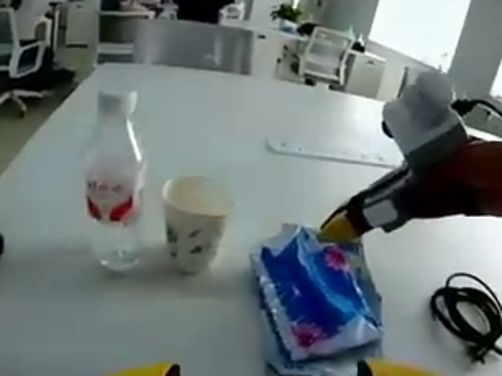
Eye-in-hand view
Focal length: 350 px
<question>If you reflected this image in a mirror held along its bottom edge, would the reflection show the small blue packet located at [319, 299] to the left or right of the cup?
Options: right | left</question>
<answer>right</answer>
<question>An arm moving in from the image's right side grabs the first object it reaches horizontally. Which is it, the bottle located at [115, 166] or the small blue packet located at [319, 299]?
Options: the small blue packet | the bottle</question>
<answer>the small blue packet</answer>
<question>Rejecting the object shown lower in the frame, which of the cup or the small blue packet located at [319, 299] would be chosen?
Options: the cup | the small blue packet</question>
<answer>the cup</answer>
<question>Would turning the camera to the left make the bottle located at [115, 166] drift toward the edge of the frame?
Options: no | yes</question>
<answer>no</answer>
